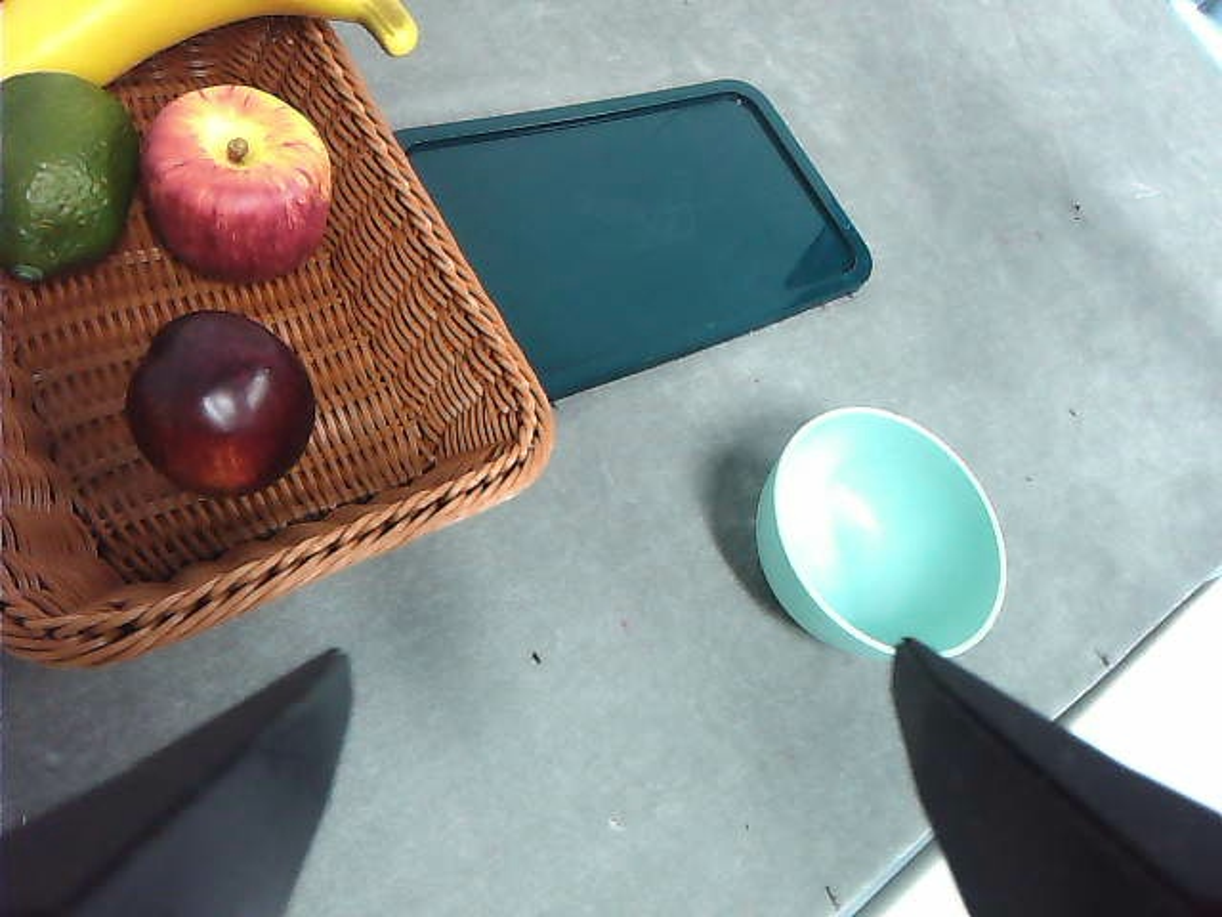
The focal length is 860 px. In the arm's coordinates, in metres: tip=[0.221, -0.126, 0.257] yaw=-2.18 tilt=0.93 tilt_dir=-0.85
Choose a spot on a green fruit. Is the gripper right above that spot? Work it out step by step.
Green fruit: at (69, 167)
Where the gripper would land: (431, 859)
Offset right in the picture ≈ -0.163 m
Offset up in the picture ≈ 0.216 m
Picture right, in the arm's axes = (cos(yaw), sin(yaw)) = (cos(-2.18), sin(-2.18)) = (-0.572, -0.820)
Picture up, in the arm's axes = (-sin(yaw), cos(yaw)) = (0.820, -0.572)
Move = offset right × picture right + offset up × picture up = -0.163 × (-0.572, -0.820) + 0.216 × (0.820, -0.572) = (0.270, 0.010) m
Goal = tip + move = (0.221, -0.126) + (0.270, 0.010) = (0.491, -0.116) m
Length of the move = √(0.270² + 0.010²) = 0.270 m
Lined up (within 0.02 m)? 0.270 ≥ 0.02, so no
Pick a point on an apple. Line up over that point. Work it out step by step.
Apple: at (235, 163)
Where the gripper would land: (431, 859)
Offset right in the picture ≈ -0.107 m
Offset up in the picture ≈ 0.225 m
Picture right, in the arm's axes = (cos(yaw), sin(yaw)) = (cos(-2.18), sin(-2.18)) = (-0.572, -0.820)
Picture up, in the arm's axes = (-sin(yaw), cos(yaw)) = (0.820, -0.572)
Move = offset right × picture right + offset up × picture up = -0.107 × (-0.572, -0.820) + 0.225 × (0.820, -0.572) = (0.246, -0.041) m
Goal = tip + move = (0.221, -0.126) + (0.246, -0.041) = (0.467, -0.167) m
Length of the move = √(0.246² + (-0.041)²) = 0.249 m
Lined up before the move (within 0.02 m)? 0.249 ≥ 0.02, so no
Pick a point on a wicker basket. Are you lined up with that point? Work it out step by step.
Wicker basket: at (125, 564)
Where the gripper would land: (431, 859)
Offset right in the picture ≈ -0.122 m
Offset up in the picture ≈ 0.093 m
Picture right, in the arm's axes = (cos(yaw), sin(yaw)) = (cos(-2.18), sin(-2.18)) = (-0.572, -0.820)
Picture up, in the arm's axes = (-sin(yaw), cos(yaw)) = (0.820, -0.572)
Move = offset right × picture right + offset up × picture up = -0.122 × (-0.572, -0.820) + 0.093 × (0.820, -0.572) = (0.146, 0.047) m
Goal = tip + move = (0.221, -0.126) + (0.146, 0.047) = (0.367, -0.079) m
Length of the move = √(0.146² + 0.047²) = 0.153 m
Lined up (within 0.02 m)? 0.153 ≥ 0.02, so no
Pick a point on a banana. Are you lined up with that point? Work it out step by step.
Banana: at (96, 39)
Where the gripper would land: (431, 859)
Offset right in the picture ≈ -0.171 m
Offset up in the picture ≈ 0.280 m
Picture right, in the arm's axes = (cos(yaw), sin(yaw)) = (cos(-2.18), sin(-2.18)) = (-0.572, -0.820)
Picture up, in the arm's axes = (-sin(yaw), cos(yaw)) = (0.820, -0.572)
Move = offset right × picture right + offset up × picture up = -0.171 × (-0.572, -0.820) + 0.280 × (0.820, -0.572) = (0.327, -0.020) m
Goal = tip + move = (0.221, -0.126) + (0.327, -0.020) = (0.548, -0.146) m
Length of the move = √(0.327² + (-0.020)²) = 0.328 m
Lined up (within 0.02 m)? 0.328 ≥ 0.02, so no
